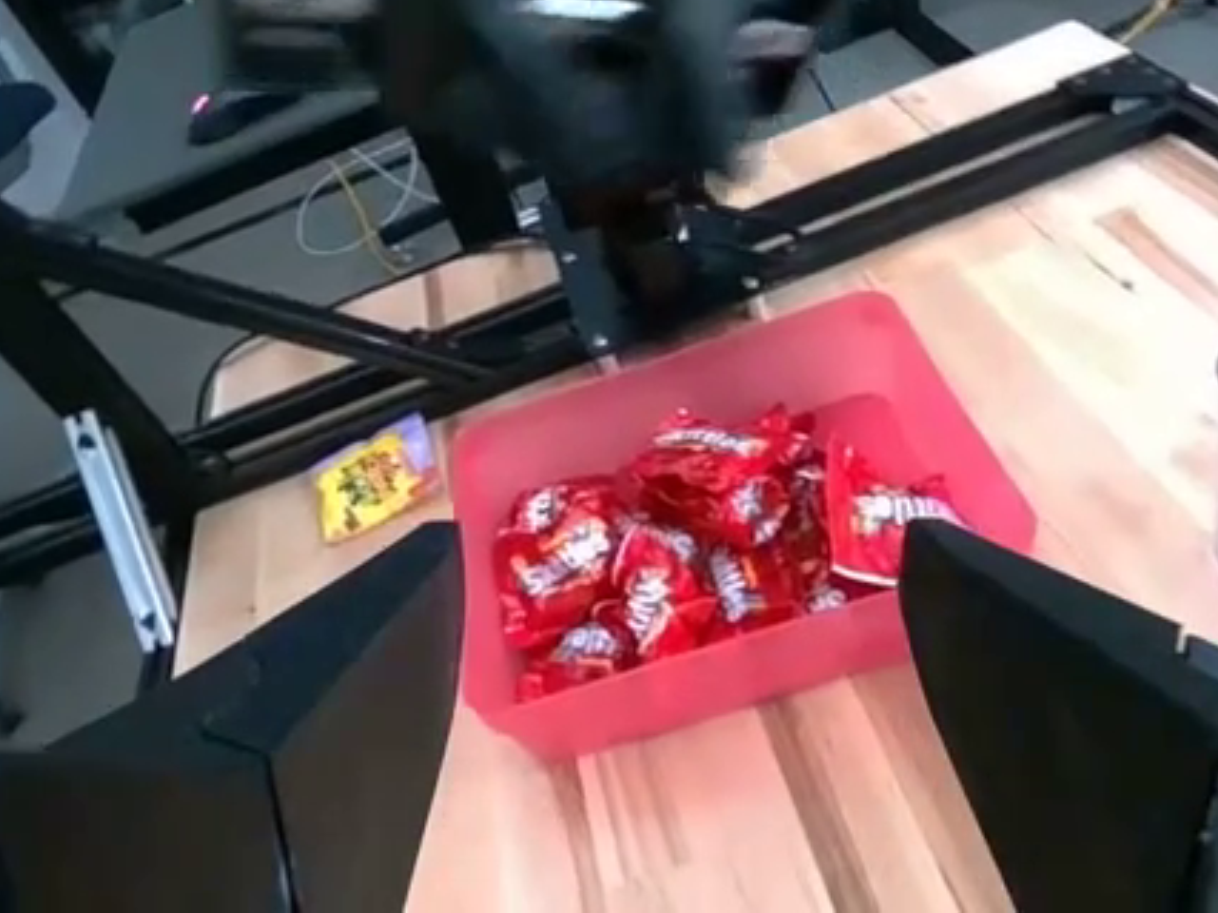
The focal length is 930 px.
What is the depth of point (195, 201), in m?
0.962
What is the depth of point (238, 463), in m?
0.649
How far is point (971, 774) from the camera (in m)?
0.090
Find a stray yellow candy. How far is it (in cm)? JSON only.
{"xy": [377, 480], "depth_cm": 60.2}
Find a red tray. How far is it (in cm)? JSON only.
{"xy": [834, 358], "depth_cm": 52.1}
